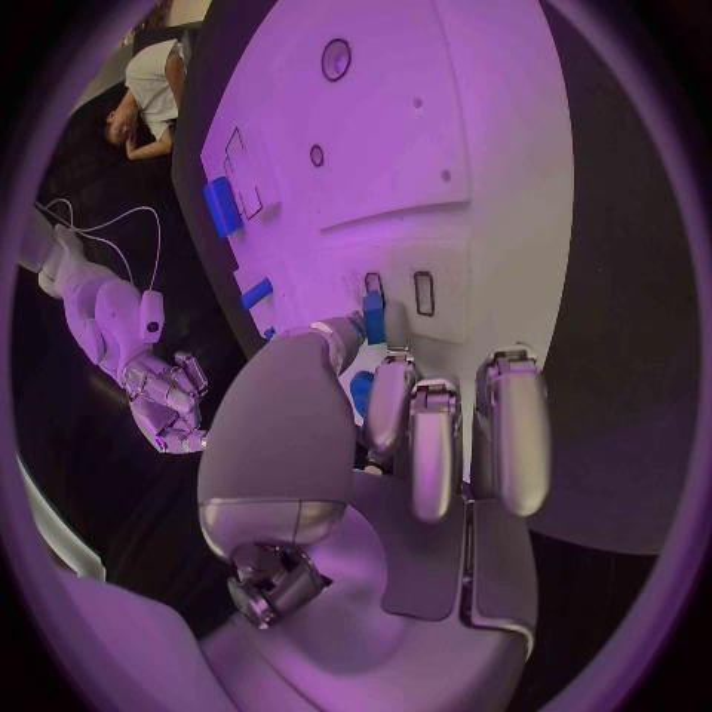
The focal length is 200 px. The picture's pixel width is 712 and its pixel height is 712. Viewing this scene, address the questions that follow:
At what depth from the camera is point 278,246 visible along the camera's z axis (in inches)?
7.53

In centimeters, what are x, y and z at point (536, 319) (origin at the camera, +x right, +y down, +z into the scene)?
(10.0, -1.7, 8.8)

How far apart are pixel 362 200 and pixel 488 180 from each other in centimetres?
7.1

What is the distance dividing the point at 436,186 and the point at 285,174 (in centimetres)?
12.5

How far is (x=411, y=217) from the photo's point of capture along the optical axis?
0.342 feet

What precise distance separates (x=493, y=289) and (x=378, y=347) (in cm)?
10.5

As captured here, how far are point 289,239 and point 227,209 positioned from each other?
3.91 inches

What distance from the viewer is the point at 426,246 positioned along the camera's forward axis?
4.02 inches

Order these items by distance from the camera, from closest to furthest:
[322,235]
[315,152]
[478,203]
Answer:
[478,203]
[315,152]
[322,235]

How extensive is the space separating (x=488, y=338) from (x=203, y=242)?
545 millimetres

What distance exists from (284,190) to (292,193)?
0.013 metres

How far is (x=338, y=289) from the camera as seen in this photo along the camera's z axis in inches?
6.45

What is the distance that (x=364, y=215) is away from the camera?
0.112m

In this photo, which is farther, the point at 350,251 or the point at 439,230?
the point at 350,251

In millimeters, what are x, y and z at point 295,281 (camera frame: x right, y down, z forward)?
(-68, -64, 201)

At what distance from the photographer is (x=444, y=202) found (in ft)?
0.271

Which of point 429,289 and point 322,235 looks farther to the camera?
point 322,235

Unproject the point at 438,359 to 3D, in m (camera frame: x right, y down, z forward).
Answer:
(0.059, 0.002, 0.145)

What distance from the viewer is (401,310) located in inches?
5.05

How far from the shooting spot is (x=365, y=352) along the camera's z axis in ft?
0.642

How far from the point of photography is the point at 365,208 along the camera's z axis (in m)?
0.109

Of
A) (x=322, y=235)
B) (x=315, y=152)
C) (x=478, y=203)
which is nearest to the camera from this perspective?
(x=478, y=203)

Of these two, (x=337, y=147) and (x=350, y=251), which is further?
(x=350, y=251)
